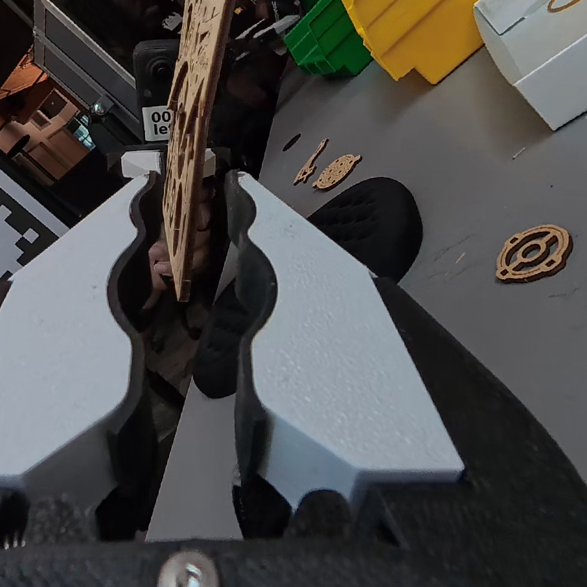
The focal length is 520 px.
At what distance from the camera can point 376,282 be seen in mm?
99

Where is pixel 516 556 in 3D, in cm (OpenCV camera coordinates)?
(2.2, 2.7, 6.6)

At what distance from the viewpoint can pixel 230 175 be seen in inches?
5.07

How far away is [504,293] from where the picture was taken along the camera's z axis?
0.233 meters

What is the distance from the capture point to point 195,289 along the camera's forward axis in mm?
465

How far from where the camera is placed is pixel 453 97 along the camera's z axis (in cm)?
40.8

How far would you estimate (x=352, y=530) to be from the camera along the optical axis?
69 millimetres

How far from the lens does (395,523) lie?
6.6cm

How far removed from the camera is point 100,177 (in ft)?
4.371

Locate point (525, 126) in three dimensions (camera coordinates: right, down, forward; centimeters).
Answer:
(12.3, -9.6, 30.6)

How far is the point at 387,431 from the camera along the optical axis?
0.075m
